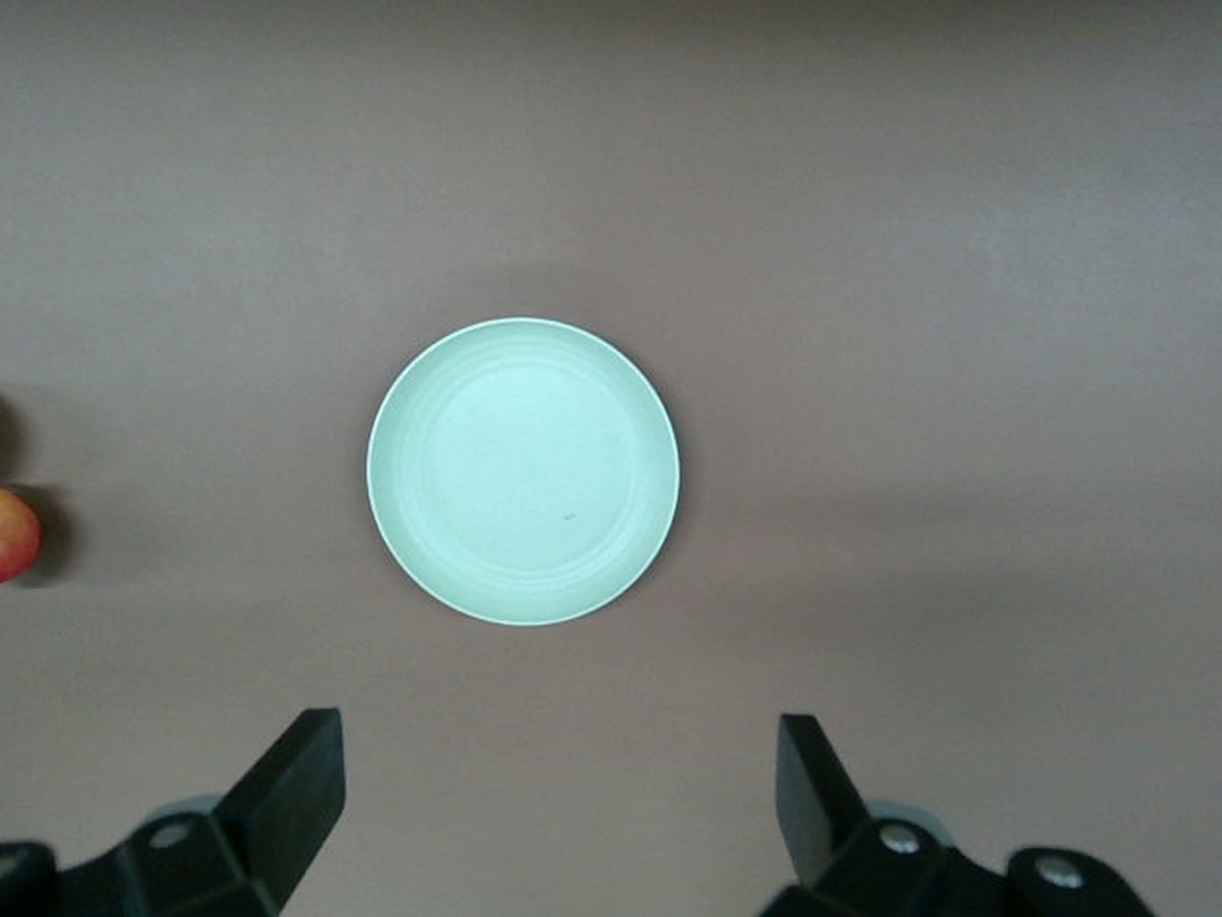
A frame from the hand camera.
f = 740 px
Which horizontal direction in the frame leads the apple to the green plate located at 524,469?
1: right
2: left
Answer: 1
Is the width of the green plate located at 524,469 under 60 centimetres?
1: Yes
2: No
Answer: 1
